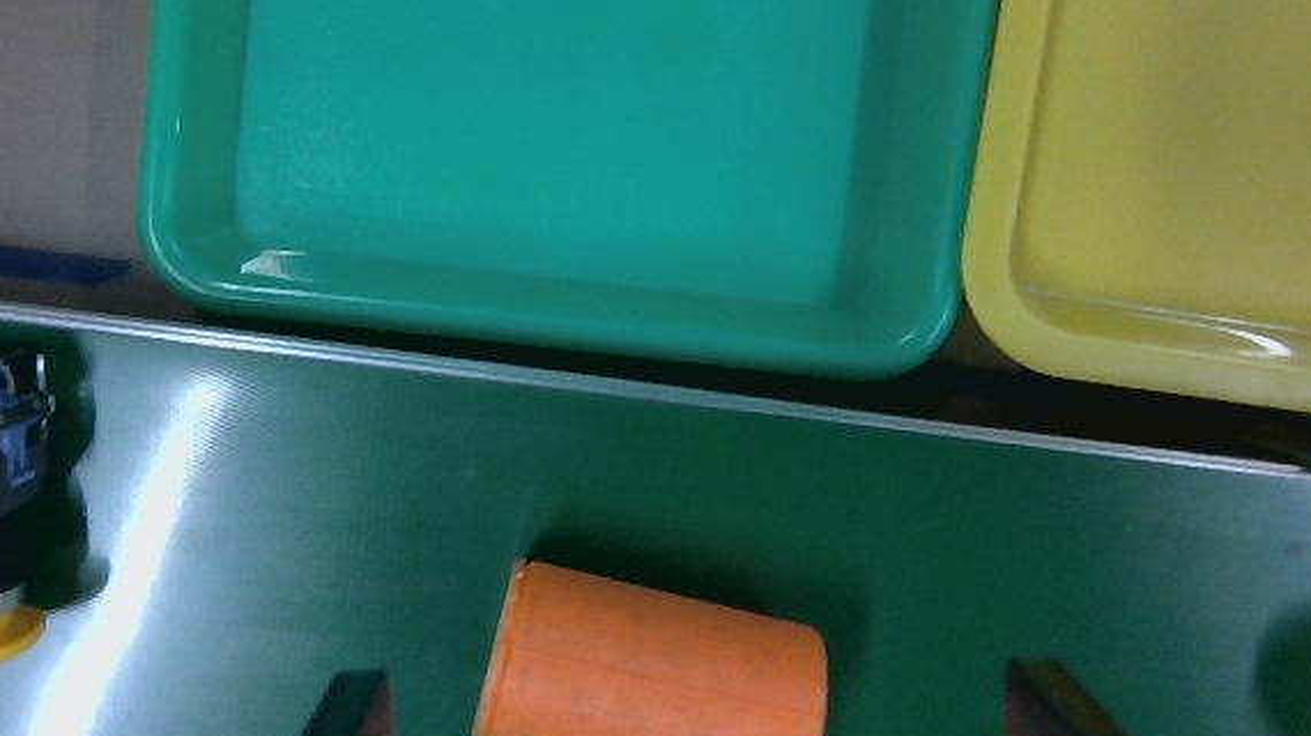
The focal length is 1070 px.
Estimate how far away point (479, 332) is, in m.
0.327
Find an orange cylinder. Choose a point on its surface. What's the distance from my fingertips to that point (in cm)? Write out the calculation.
Where the fingertips would meet: pixel (690, 695), depth ≈ 16.0 cm
Orange cylinder: pixel (615, 677), depth ≈ 26.2 cm
Forward = object depth − fingertip depth = 26.2 − 16.0 = 10.2 cm
Right of the fingertips ≈ -1.1 cm
Down from the fingertips ≈ 3.2 cm
Straight-line distance = √(forward² + right² + down²) = √(10.2² + (-1.1)² + 3.2²) = 10.7 cm
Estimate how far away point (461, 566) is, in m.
0.290
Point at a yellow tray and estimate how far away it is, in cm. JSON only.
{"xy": [1155, 228], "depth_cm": 35.0}
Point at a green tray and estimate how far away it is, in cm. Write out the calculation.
Pixel: (585, 56)
Edges: (157, 10), (982, 71)
Apparent size = √((982 − 157)² + (71 − 10)²) = 827 px
True size ≈ 24.7 cm
Depth = focal length × true size / apparent size = 1070 × 24.7 / 827 = 32.0 cm
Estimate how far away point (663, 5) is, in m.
0.342
